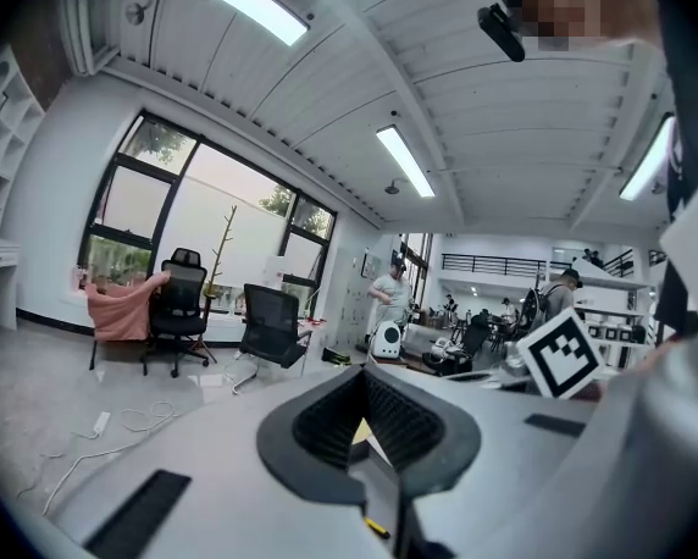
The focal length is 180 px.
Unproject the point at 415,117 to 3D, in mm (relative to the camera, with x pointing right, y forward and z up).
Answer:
(591, 1283, 1468)

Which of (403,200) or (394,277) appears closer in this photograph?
(394,277)

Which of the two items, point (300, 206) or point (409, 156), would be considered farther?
point (300, 206)

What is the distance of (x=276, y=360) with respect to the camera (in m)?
1.339

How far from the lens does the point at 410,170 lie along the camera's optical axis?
183.2 centimetres

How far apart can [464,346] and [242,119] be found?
4147mm

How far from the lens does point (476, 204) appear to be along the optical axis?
2571 mm

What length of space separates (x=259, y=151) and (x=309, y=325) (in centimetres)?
259.1

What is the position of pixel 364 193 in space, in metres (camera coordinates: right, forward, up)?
(0.278, 3.244, 1.612)

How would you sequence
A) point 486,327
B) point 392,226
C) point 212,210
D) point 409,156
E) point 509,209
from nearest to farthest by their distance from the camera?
point 409,156
point 486,327
point 212,210
point 509,209
point 392,226

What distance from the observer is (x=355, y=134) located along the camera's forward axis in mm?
1890

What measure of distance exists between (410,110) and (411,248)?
3.615 metres

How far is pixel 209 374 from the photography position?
1471 mm

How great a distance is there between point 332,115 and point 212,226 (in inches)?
81.02

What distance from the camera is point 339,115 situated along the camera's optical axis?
163.6 centimetres

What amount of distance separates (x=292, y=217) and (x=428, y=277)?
12.668 ft

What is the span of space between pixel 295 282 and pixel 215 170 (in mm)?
2183

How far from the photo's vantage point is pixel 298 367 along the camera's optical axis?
7.286ft

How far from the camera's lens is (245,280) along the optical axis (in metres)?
2.590

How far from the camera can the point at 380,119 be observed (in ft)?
5.197

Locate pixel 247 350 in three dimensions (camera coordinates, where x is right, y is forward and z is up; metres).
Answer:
(-0.845, 1.377, -0.593)

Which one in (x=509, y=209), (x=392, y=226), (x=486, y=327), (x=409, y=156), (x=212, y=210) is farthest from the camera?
(x=392, y=226)

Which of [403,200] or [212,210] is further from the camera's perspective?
[403,200]
